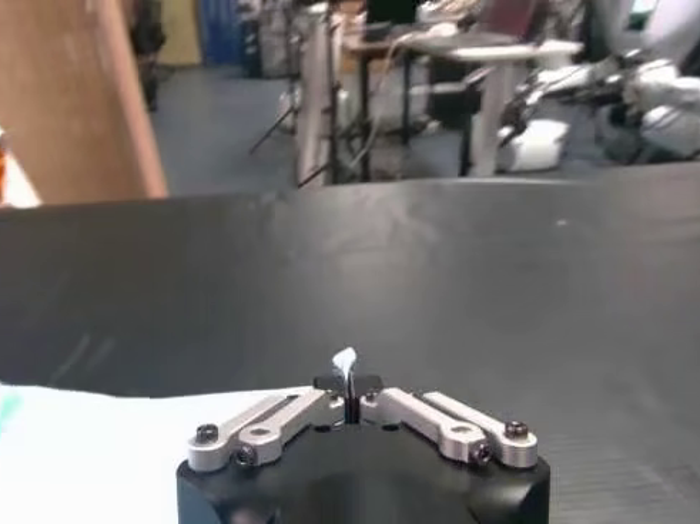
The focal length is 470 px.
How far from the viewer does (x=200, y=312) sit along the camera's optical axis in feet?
1.048

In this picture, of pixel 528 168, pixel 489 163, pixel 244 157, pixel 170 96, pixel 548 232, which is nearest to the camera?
pixel 548 232

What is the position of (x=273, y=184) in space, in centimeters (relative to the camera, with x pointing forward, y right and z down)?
(277.1, -46.1, -46.0)

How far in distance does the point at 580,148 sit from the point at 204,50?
4.765 m

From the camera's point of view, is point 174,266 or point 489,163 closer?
point 174,266

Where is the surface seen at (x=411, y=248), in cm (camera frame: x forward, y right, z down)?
(38.7, 4.9, -1.1)

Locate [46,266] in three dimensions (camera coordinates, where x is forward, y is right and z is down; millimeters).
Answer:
(377, -255, 4)

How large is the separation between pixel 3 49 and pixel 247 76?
182.24 inches

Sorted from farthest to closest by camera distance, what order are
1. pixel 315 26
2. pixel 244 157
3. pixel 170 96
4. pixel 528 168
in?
pixel 170 96 > pixel 244 157 > pixel 528 168 > pixel 315 26

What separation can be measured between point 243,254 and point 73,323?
0.135 metres

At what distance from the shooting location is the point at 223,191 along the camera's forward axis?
2722 millimetres

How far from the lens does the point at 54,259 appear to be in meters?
0.388

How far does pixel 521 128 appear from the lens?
176.7 centimetres

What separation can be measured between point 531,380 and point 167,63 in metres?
6.722

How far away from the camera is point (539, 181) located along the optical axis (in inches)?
19.43

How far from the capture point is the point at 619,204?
17.57 inches

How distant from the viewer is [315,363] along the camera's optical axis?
0.274 metres

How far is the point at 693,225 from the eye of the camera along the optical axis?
16.07 inches

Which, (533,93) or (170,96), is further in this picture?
(170,96)

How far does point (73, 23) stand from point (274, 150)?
1840 mm

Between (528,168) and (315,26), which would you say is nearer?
(315,26)

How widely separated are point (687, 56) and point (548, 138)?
119.0 cm

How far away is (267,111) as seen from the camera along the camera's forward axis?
4.285 meters
